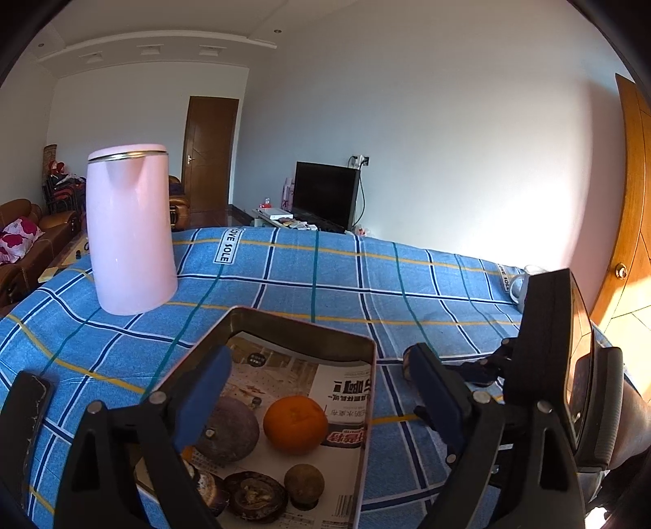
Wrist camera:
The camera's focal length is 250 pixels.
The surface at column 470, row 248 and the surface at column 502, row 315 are 945 millimetres apart.
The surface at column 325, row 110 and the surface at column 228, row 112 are 2588 millimetres apart.
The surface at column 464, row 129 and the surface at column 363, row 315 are 1342 millimetres apart.
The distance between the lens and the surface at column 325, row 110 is 1896 millimetres.
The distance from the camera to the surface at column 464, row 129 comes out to 1024 millimetres.
